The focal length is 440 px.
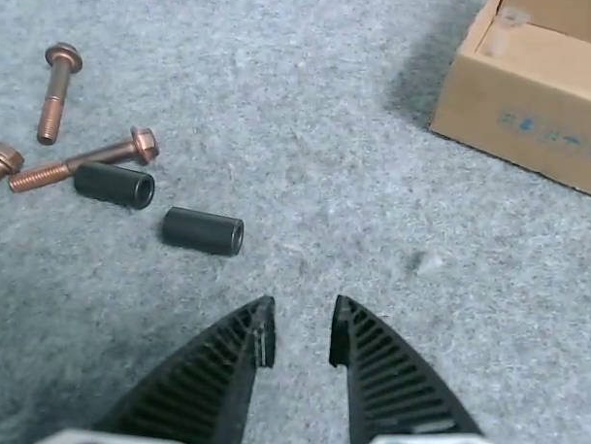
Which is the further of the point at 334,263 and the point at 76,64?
the point at 76,64

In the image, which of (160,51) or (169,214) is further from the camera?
(160,51)

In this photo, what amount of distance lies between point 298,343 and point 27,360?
10.9cm

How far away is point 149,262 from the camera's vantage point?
8.06 inches

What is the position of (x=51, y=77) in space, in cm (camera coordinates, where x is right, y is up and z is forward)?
(-14.6, 8.6, 26.7)

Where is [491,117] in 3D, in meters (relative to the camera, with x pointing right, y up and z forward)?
(0.104, 0.056, 0.232)

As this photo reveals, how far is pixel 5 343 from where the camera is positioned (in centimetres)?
18.1

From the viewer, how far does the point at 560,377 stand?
0.583 feet

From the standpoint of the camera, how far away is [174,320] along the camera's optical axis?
0.19m

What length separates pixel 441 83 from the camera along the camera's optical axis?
0.29 metres

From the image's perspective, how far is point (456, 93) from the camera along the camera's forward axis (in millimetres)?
232

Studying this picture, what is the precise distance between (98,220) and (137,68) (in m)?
0.12

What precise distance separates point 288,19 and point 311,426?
27.7 cm

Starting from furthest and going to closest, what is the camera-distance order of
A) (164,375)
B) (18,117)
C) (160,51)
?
(160,51) > (18,117) > (164,375)

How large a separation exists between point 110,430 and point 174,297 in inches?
4.75

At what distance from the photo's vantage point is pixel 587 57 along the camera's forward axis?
30.3cm

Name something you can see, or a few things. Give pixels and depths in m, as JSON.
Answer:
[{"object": "cardboard box", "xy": [526, 90], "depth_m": 0.213}, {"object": "carpet", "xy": [371, 187], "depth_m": 0.234}]

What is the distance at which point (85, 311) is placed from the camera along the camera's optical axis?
190 millimetres
